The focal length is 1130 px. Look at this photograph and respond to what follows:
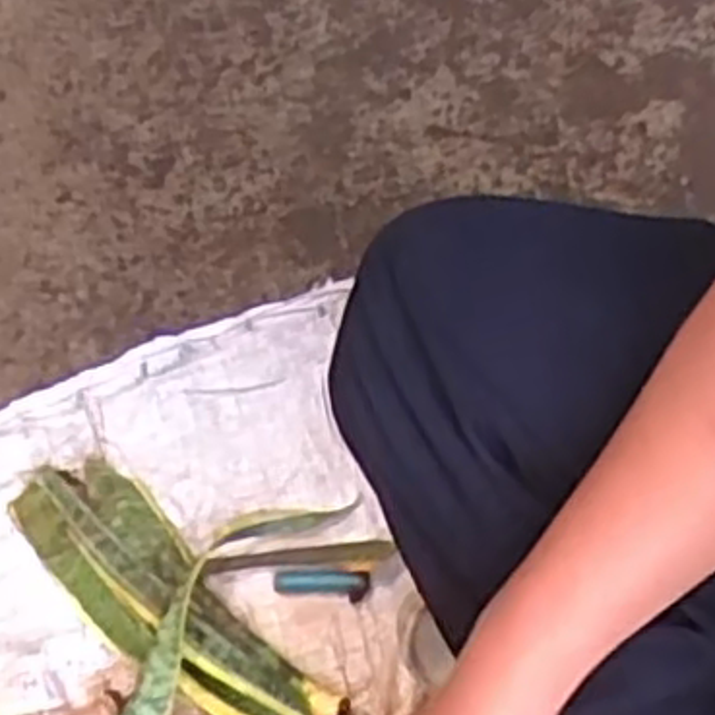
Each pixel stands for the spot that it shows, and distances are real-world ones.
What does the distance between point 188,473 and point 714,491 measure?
17.18 inches

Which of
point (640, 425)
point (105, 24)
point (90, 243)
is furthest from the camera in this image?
point (105, 24)

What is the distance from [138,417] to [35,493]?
0.087 m

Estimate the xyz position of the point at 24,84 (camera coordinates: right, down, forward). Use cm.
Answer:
(-30.1, -24.7, 100.6)

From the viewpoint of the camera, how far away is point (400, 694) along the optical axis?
0.670 meters

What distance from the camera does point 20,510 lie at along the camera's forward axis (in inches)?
30.99

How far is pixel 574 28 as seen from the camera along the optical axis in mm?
1010

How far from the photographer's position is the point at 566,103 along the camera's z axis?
96.2 centimetres

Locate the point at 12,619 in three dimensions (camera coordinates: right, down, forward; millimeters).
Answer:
(-225, 170, 750)

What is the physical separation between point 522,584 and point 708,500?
3.28 inches

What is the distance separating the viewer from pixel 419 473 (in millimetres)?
537

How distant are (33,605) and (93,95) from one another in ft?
1.534

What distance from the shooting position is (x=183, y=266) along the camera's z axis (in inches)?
35.33

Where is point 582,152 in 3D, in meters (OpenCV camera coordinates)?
(0.186, -0.171, 0.930)

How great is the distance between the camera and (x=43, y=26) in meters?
1.044

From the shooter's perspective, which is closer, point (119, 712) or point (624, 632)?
point (624, 632)

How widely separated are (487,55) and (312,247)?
263 mm

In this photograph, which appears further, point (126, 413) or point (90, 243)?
point (90, 243)

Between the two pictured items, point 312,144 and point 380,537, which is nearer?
point 380,537

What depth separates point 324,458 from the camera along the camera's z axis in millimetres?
792

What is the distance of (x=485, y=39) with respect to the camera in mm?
1012

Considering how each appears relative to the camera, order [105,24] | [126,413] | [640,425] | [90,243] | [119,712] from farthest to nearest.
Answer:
[105,24]
[90,243]
[126,413]
[119,712]
[640,425]

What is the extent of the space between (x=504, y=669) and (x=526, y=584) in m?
0.035
